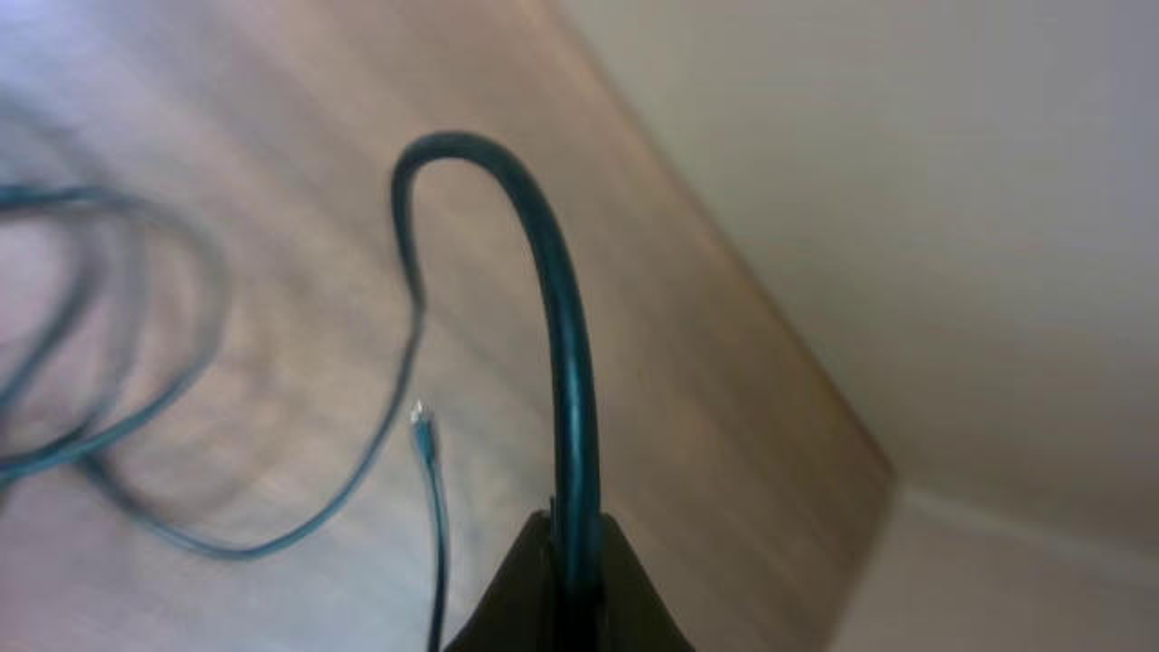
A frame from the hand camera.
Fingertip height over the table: 0.318 m
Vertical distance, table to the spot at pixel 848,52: 0.186 m
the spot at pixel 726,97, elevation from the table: 0.093 m
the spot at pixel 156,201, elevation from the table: 0.000 m
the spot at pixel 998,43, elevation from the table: 0.256 m
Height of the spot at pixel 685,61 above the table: 0.079 m
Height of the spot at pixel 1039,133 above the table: 0.259 m
